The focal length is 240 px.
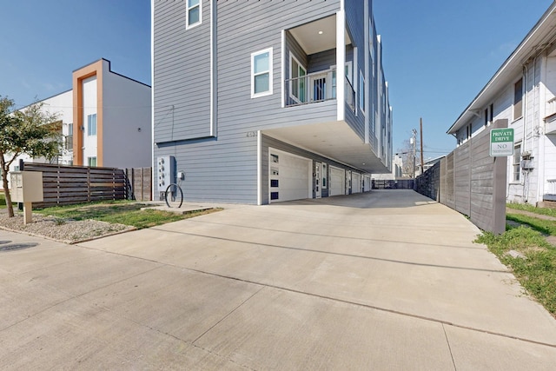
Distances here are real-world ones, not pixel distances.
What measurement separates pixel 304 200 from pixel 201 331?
35.7ft

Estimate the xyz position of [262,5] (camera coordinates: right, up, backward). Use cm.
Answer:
(-56, 665, -900)

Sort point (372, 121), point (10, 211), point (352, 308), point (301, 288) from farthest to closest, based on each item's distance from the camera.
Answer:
point (372, 121)
point (10, 211)
point (301, 288)
point (352, 308)

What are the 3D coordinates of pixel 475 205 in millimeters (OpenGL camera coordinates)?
(4685, -474, -5773)

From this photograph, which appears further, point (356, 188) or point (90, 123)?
point (356, 188)

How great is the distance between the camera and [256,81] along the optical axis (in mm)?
9242

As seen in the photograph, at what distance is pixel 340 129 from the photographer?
8.86m

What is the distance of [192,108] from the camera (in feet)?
34.8

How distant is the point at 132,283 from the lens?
307 cm

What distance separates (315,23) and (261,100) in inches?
126

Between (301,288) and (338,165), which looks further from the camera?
(338,165)

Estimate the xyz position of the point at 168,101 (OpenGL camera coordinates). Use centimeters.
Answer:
(-506, 391, -1130)

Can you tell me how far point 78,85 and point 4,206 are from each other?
32.4 feet

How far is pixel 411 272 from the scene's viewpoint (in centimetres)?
327

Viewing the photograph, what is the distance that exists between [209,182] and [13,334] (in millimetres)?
8379

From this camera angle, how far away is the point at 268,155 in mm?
9898

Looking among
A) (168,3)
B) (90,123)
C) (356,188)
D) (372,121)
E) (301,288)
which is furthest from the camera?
(356,188)

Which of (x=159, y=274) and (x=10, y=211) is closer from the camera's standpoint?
(x=159, y=274)

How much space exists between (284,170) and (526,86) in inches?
437

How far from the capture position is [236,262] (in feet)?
12.3

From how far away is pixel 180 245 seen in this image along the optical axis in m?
4.62

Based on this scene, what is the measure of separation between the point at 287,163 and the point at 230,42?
5.60 metres

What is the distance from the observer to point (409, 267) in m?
3.44
